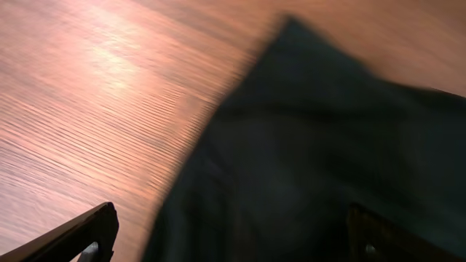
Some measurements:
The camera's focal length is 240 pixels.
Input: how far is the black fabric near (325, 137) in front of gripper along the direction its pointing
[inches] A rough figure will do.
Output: Around 4 in to go.
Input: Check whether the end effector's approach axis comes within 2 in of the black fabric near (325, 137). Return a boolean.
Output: false
